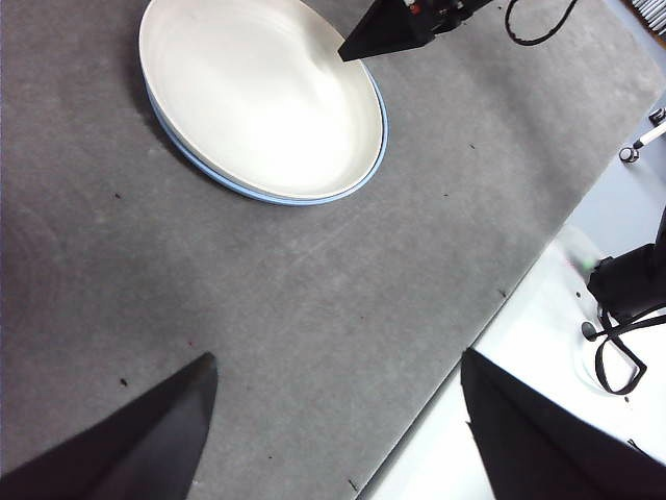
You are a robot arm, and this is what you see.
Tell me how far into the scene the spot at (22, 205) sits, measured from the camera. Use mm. 288 mm
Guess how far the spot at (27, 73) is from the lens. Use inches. 12.6 in
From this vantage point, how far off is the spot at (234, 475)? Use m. 0.284 m
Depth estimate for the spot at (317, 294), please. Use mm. 354 mm
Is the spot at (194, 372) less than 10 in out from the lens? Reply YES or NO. YES
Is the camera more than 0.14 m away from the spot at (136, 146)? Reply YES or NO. YES
